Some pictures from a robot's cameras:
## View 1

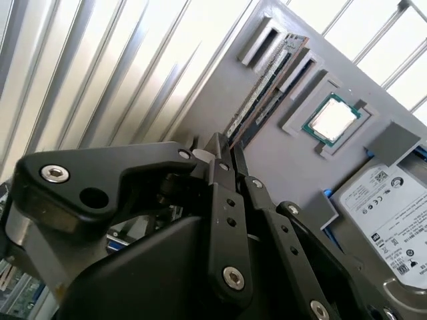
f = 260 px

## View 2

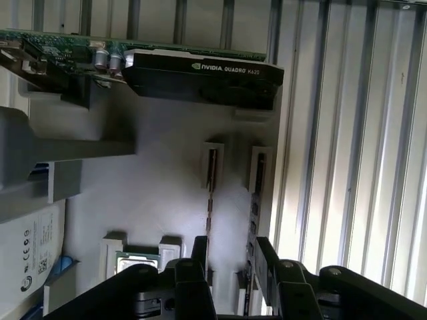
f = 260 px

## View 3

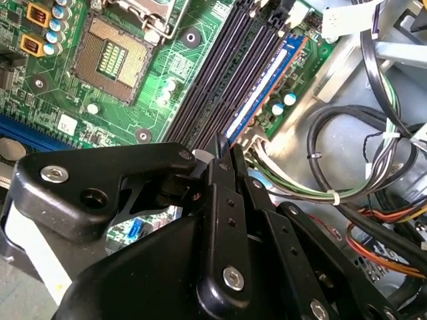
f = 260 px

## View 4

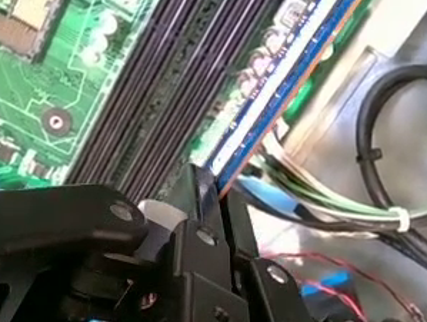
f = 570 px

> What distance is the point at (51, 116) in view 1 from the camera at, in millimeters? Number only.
235
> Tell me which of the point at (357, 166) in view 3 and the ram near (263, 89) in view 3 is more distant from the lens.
point at (357, 166) in view 3
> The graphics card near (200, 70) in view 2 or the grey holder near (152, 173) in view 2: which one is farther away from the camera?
grey holder
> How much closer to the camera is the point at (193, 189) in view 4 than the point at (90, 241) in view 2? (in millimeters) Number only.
75
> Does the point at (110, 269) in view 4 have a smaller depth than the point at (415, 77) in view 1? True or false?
true
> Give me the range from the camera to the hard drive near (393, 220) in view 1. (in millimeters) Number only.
210
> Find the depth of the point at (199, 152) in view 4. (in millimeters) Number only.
230
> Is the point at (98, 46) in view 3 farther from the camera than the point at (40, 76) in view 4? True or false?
false
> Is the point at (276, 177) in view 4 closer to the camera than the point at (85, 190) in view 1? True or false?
false
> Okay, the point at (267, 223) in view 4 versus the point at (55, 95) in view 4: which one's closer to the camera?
point at (55, 95) in view 4
